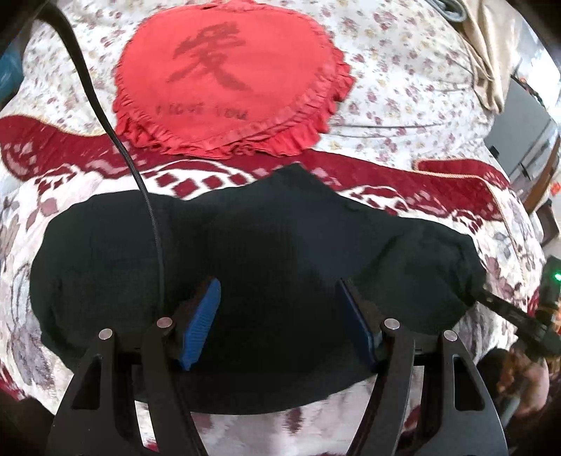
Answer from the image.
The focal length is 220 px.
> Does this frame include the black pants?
Yes
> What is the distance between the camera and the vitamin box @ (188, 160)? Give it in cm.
Can't see any vitamin box
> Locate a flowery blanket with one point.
(438, 105)
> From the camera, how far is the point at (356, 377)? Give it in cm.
13.1 cm
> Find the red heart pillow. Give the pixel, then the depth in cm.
(224, 81), 23.8 cm
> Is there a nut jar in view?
No
